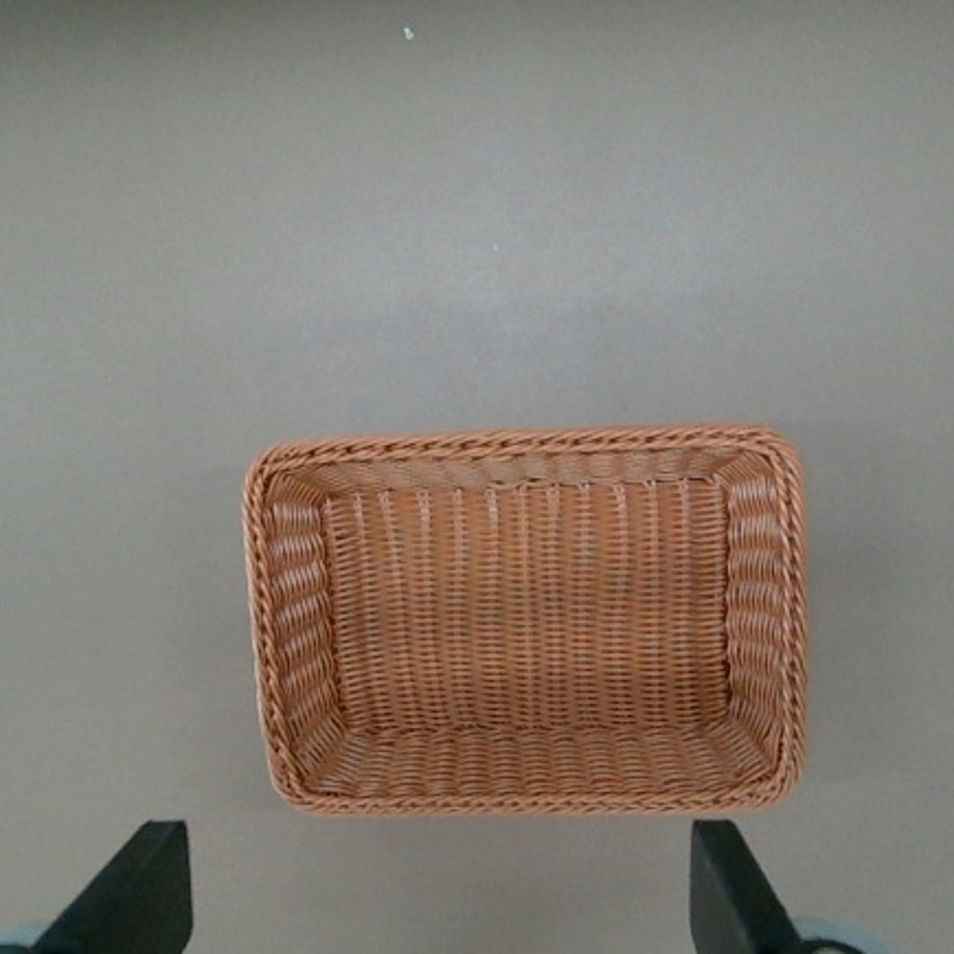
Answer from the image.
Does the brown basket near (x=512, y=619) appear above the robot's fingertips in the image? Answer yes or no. Yes.
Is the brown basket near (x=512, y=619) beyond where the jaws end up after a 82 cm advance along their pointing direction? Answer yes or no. No.
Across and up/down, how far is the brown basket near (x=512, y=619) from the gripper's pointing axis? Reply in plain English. The in-plane displacement from the gripper axis to the brown basket near (x=512, y=619) amounts to 0.021 m to the right and 0.044 m down.
